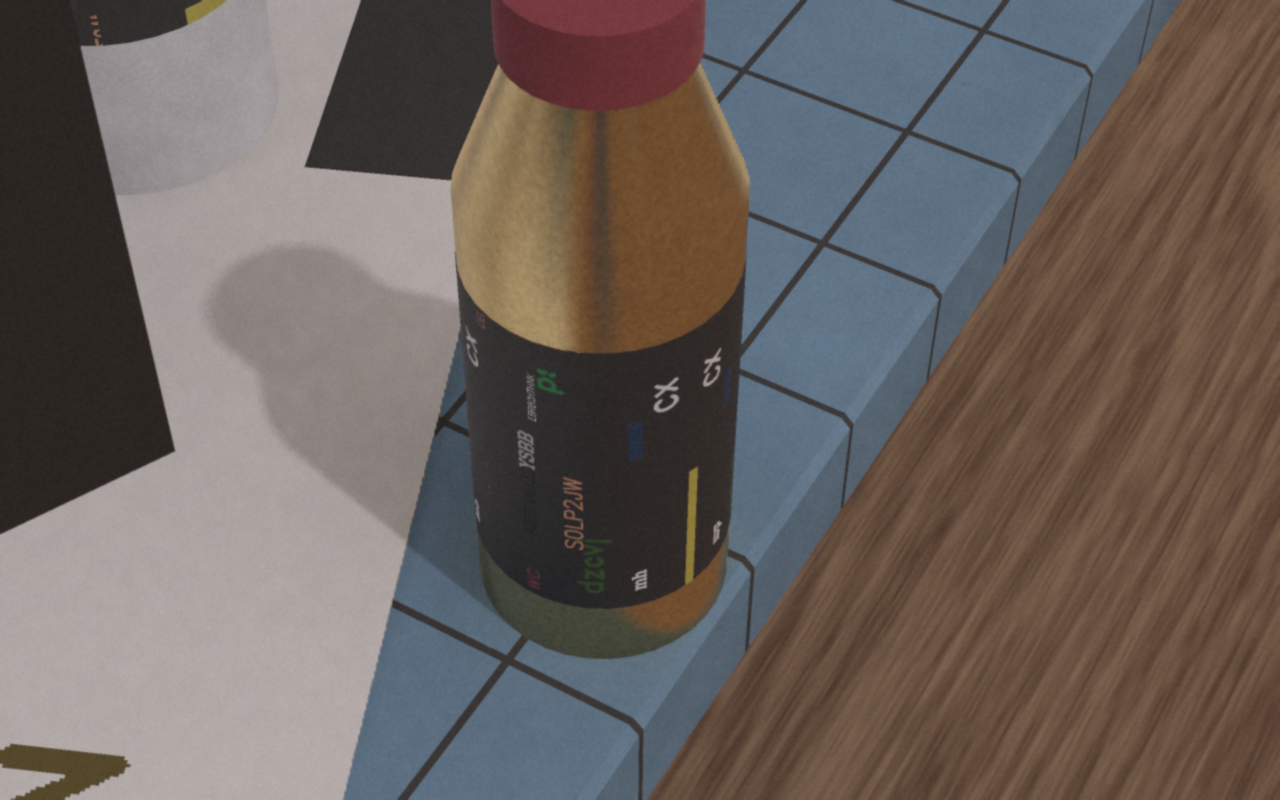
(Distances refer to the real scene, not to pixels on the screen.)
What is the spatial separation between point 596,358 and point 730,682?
96.9cm

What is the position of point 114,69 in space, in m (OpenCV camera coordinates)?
(-0.105, -0.066, 0.436)

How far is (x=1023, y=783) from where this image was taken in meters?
1.233

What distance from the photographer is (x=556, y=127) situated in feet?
0.997

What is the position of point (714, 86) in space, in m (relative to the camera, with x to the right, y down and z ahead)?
(0.017, -0.070, 0.487)

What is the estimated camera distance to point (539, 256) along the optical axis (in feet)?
1.029

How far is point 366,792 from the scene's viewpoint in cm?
36.5

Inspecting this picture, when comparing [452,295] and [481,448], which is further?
[452,295]

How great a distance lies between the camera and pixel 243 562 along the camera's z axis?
396 millimetres

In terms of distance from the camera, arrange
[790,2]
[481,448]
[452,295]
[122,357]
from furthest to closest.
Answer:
[790,2] → [452,295] → [481,448] → [122,357]

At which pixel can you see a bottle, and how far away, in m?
(601, 322), 0.319 m

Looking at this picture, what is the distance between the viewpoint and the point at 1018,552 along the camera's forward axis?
1343 mm

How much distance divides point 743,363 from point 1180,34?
4.398 ft

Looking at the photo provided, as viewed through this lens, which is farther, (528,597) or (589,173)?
(528,597)

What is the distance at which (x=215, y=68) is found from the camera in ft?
1.469

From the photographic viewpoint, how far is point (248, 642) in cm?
38.4

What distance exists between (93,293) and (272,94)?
252 millimetres

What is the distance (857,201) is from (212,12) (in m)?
0.139
